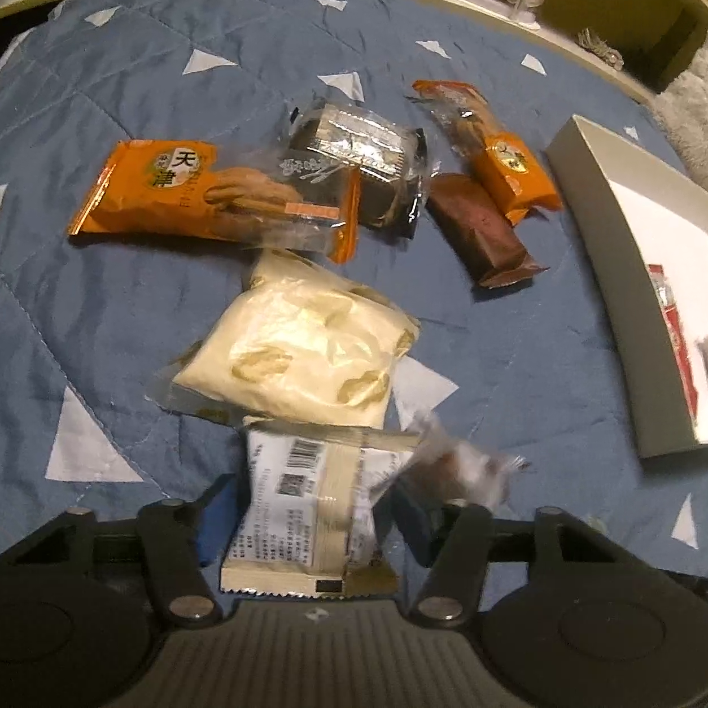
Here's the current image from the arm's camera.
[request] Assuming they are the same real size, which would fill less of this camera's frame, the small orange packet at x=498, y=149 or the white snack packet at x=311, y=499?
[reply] the small orange packet
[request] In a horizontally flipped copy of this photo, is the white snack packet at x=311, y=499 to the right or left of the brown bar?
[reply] right
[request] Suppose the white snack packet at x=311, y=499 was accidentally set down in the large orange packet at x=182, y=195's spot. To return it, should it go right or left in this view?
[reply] right
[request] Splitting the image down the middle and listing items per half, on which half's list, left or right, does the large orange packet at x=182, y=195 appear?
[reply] left
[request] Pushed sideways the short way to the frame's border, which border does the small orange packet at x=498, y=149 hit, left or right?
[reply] right
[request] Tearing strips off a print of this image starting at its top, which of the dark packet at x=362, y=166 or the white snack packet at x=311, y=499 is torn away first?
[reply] the dark packet
